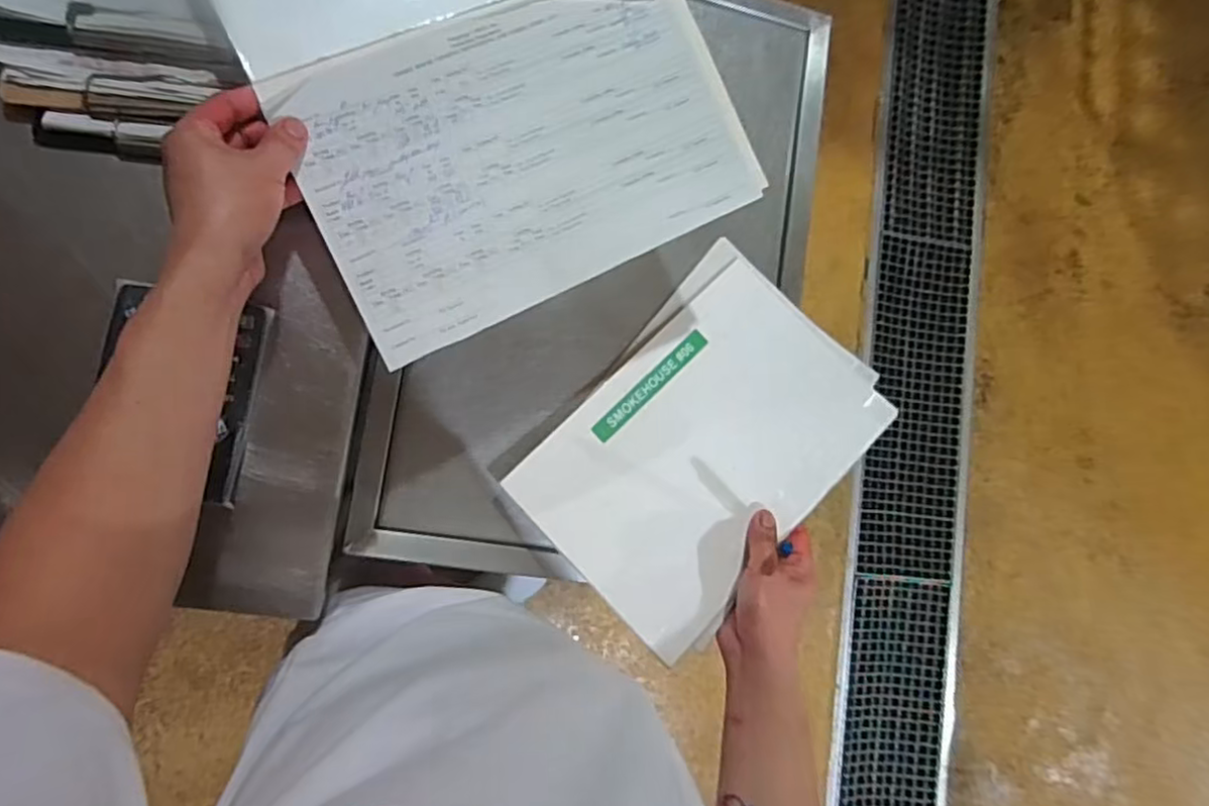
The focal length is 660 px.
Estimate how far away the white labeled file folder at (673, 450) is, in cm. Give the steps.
Edges: (815, 326), (586, 582)
True size ≈ 32.6 cm
Size in the image = sqrt((815 - 586)^2 + (582 - 326)^2) = 343 px
Distance from the camera = focal length * true size / size in the image = 660 * 32.6 / 343 = 62.7 cm
